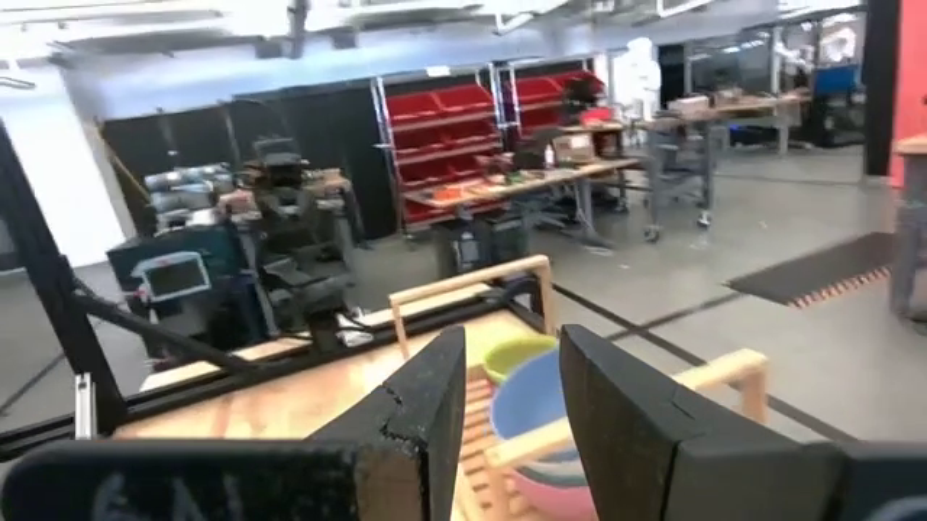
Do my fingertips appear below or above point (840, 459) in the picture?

In the picture, the fingertips are above point (840, 459).

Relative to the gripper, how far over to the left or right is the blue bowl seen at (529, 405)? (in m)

The arm's lateral step to align the jaws with the blue bowl seen at (529, 405) is 0.057 metres right.

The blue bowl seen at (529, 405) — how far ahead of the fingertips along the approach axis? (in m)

The fingertips would draw even with the blue bowl seen at (529, 405) after a forward move of 0.320 metres.

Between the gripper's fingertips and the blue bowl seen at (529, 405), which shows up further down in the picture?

The blue bowl seen at (529, 405) is further down in the picture.

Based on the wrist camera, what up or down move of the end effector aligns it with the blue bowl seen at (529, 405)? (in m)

In the gripper's own frame, the blue bowl seen at (529, 405)'s up/down displacement from the approach line is 0.263 metres down.

